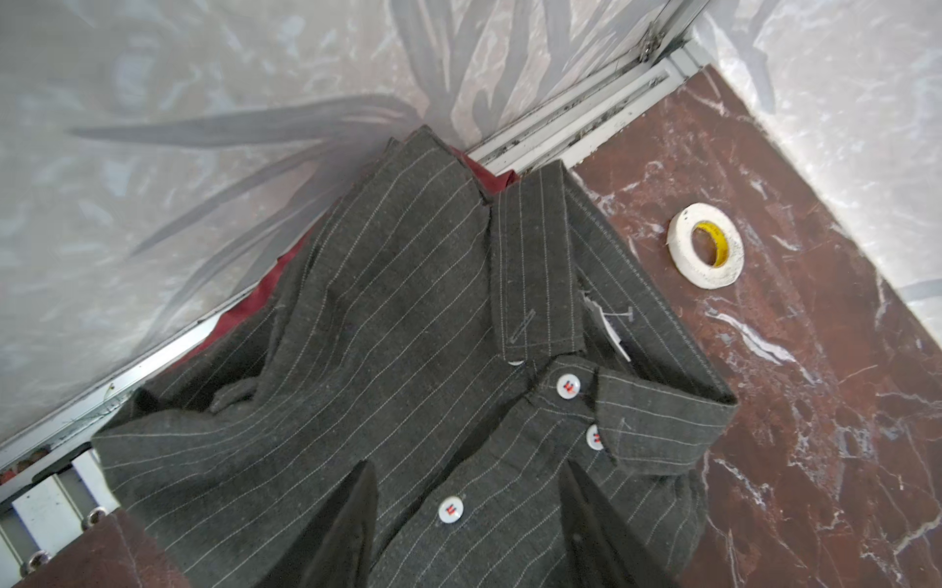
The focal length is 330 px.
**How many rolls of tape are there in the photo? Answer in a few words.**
Just one roll

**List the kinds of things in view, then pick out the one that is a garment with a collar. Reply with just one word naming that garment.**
Shirt

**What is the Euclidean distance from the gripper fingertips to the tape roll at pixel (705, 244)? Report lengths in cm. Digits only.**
32.3

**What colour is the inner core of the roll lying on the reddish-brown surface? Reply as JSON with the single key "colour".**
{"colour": "yellow"}

